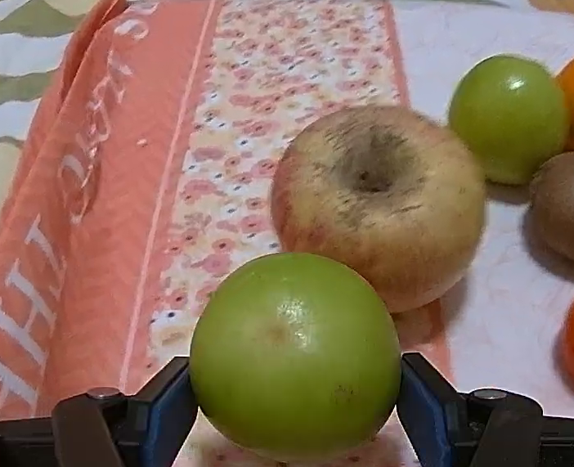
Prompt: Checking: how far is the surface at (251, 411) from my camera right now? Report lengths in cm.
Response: 12.6 cm

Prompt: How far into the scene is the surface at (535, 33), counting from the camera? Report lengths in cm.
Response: 34.4 cm

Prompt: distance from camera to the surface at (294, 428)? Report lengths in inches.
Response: 4.9 in

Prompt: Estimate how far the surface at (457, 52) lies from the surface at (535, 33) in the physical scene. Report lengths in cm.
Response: 6.3 cm

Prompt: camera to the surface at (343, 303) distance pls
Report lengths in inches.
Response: 5.2 in

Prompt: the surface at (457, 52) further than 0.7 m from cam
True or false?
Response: false

